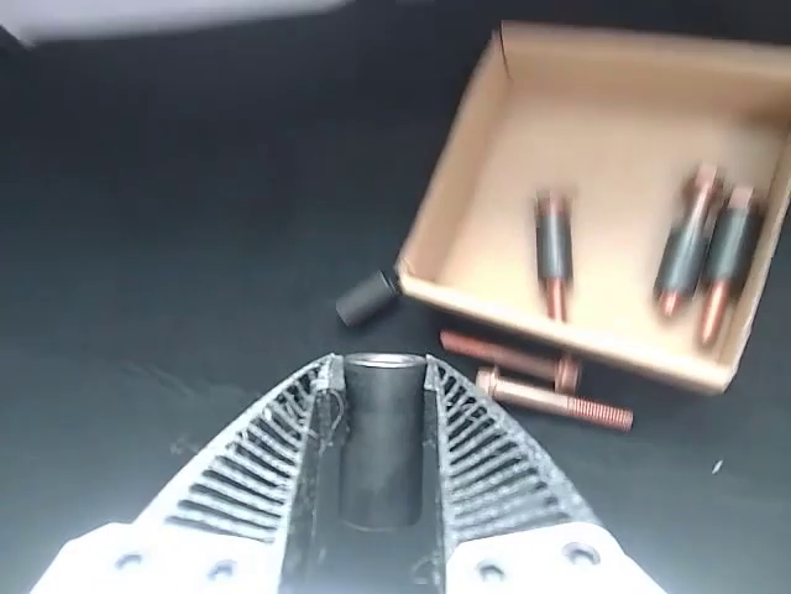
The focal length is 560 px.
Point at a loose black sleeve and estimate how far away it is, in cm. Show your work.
Location: (367, 298)
Edges: (358, 282), (379, 313)
Size in pixels = sqrt((379 - 358)^2 + (313 - 282)^2) = 37 px
Real size ≈ 2.2 cm
Distance from the camera = focal length * real size / size in pixels = 560 * 2.2 / 37 = 33.3 cm
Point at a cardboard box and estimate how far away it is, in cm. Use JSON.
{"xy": [485, 210], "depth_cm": 31.9}
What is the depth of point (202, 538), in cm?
8.1
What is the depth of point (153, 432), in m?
0.383
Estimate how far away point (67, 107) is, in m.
0.502
